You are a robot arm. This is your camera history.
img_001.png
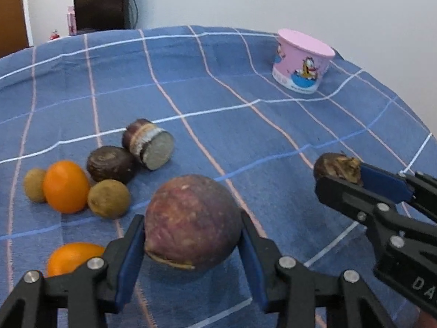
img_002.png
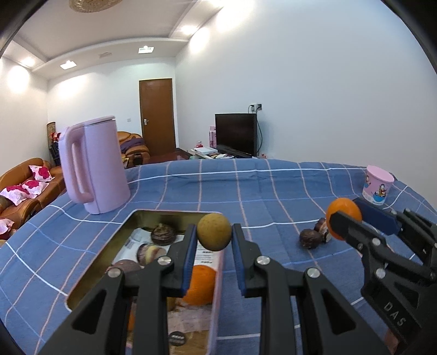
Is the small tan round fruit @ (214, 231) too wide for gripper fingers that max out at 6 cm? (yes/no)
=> No.
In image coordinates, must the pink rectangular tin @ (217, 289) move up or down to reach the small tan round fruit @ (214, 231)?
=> Up.
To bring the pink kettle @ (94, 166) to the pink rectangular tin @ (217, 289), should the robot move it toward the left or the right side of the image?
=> Right.
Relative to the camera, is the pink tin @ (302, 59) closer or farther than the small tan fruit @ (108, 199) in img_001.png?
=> Farther.
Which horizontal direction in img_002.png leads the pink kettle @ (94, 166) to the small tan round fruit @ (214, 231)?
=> Right.
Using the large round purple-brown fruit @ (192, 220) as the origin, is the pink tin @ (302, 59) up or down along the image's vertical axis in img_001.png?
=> Up.
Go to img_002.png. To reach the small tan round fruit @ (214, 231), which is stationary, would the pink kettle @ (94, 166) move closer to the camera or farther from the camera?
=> Closer.
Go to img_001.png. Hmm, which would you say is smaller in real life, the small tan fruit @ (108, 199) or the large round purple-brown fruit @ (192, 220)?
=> The small tan fruit.
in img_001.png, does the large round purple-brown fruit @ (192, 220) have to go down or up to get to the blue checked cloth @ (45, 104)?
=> Up.
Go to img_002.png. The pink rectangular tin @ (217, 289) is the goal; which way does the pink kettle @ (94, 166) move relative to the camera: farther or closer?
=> Closer.
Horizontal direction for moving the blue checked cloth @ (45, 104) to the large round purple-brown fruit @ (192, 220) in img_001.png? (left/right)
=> Right.
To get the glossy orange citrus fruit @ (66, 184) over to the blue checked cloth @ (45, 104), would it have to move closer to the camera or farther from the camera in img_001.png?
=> Farther.
